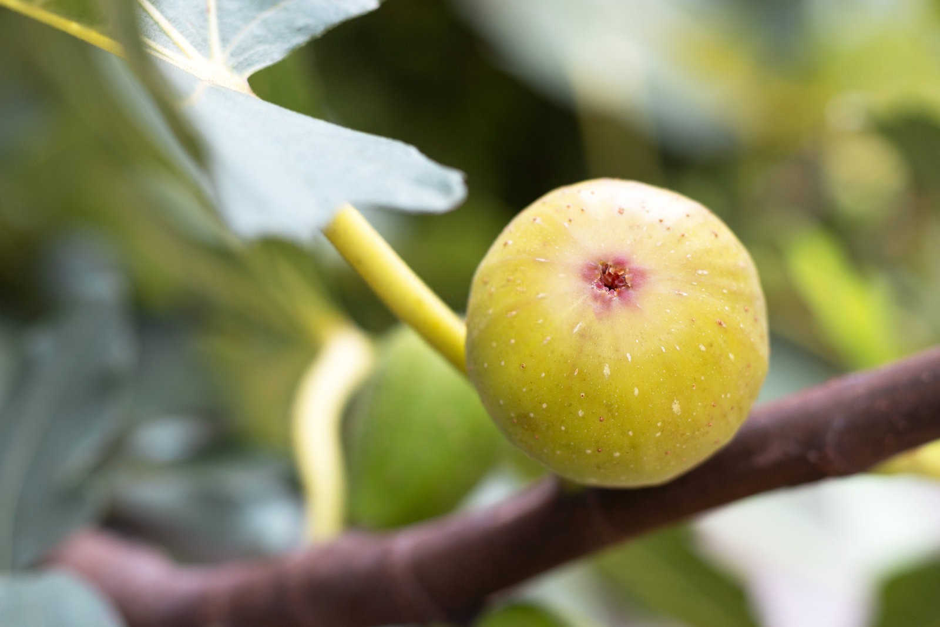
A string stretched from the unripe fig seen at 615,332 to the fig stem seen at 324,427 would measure eleven centimetres.
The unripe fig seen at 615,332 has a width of four centimetres.
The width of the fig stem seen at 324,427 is one centimetre.
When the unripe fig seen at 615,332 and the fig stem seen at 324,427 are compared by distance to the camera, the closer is the unripe fig.
